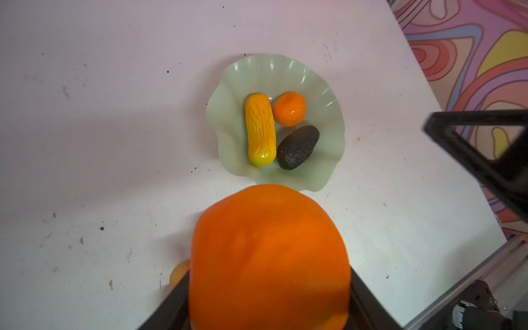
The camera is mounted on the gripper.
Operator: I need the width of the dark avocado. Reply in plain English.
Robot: Something like 47 millimeters.
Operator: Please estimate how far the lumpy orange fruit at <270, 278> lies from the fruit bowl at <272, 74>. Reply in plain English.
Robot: approx 325 millimeters
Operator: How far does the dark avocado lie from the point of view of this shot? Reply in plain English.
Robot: The depth is 298 millimeters.
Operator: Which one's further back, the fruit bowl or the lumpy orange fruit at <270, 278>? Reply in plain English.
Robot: The fruit bowl is the farther one.
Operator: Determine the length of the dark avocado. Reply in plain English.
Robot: Somewhere around 91 millimeters.
